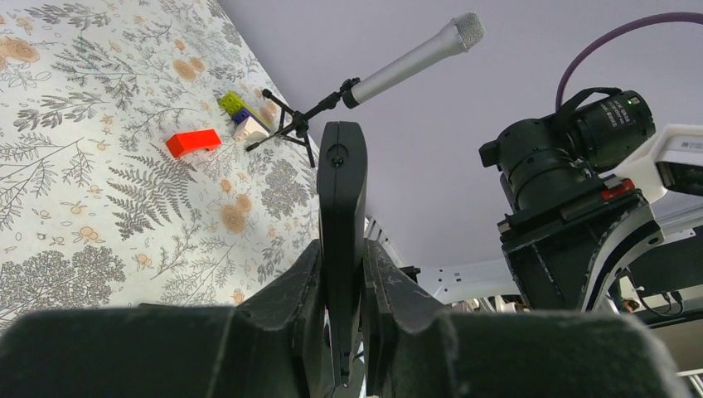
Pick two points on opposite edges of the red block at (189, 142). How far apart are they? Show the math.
Physical span ≈ 7.5 cm
Opposite edges: (167, 147), (218, 136)
Apparent span = sqrt((218 - 167)^2 + (147 - 136)^2) = 52 px
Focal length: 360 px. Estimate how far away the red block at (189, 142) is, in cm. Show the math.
Distance from the camera = focal length * physical span / apparent span = 360 * 7.5 / 52 = 51.9 cm
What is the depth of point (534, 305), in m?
0.266
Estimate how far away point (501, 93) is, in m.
0.731
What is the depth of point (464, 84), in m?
0.740
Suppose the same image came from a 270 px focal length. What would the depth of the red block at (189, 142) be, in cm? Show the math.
Distance from the camera = focal length * physical span / apparent span = 270 * 7.5 / 52 = 38.9 cm
